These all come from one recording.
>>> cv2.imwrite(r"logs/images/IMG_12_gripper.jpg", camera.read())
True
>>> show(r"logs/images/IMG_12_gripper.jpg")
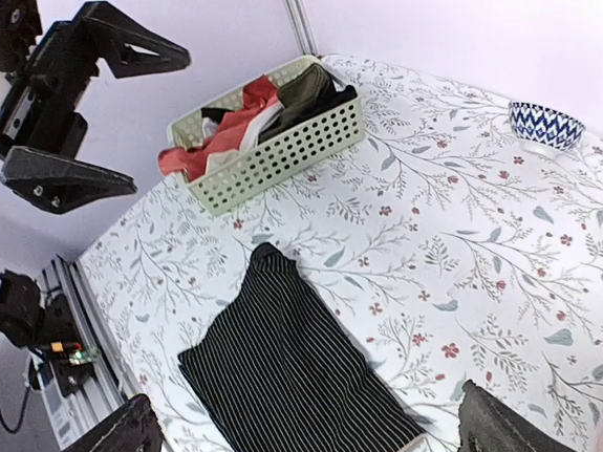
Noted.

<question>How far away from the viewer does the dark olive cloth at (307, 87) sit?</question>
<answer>I'd say 20.5 inches.</answer>
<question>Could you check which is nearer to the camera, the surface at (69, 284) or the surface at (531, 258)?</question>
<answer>The surface at (531, 258), by the look of it.</answer>
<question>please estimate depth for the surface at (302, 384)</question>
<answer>Roughly 13.1 inches from the viewpoint.</answer>
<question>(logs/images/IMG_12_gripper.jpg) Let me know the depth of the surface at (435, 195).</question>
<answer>About 17.4 inches.</answer>
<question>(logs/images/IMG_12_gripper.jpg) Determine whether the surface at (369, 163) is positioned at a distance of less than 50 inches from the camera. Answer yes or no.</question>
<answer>yes</answer>
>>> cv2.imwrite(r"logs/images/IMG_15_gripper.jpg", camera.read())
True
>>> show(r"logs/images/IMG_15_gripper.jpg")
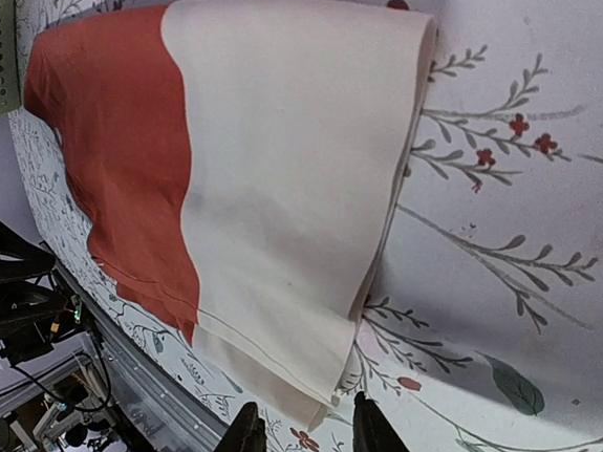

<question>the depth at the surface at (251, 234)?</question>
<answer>Roughly 4.5 inches from the viewpoint.</answer>
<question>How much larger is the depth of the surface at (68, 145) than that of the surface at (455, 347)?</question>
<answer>Close to 4.8 inches.</answer>
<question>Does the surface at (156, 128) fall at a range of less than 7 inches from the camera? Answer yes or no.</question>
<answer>yes</answer>
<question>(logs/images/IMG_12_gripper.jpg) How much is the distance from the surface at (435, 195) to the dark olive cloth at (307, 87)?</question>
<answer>I'd say 9.9 inches.</answer>
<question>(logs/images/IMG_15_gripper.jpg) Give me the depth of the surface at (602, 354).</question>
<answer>The surface at (602, 354) sits about 2.4 inches away.</answer>
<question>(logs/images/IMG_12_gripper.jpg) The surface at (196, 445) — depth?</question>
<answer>12.9 inches, roughly.</answer>
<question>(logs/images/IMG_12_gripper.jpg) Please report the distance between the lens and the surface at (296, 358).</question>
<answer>The camera is 13.7 inches from the surface at (296, 358).</answer>
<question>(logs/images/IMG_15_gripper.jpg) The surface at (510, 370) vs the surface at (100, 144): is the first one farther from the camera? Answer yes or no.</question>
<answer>no</answer>
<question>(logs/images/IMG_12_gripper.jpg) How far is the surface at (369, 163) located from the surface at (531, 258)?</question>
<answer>That's roughly 10.3 inches.</answer>
